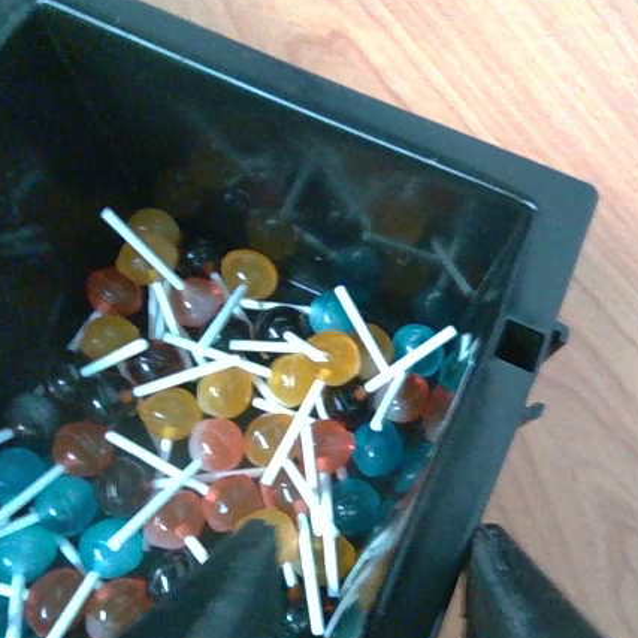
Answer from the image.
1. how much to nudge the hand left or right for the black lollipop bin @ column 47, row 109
That's 0.070 m left.
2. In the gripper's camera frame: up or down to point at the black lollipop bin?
I'd say up.
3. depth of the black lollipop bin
It's roughly 0.121 m from the lens.
